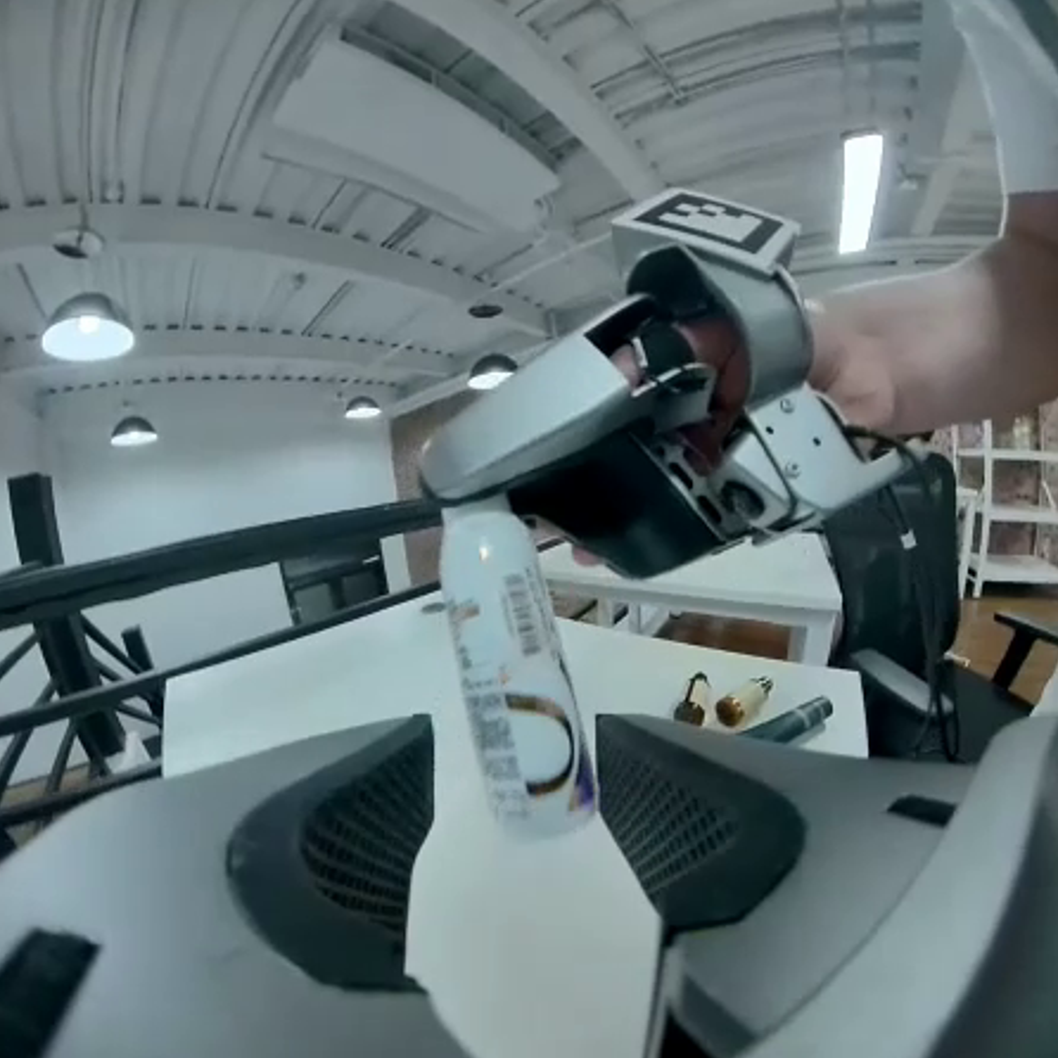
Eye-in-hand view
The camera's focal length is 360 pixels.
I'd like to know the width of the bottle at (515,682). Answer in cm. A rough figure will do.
4
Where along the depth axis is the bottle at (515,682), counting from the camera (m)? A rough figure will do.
0.12
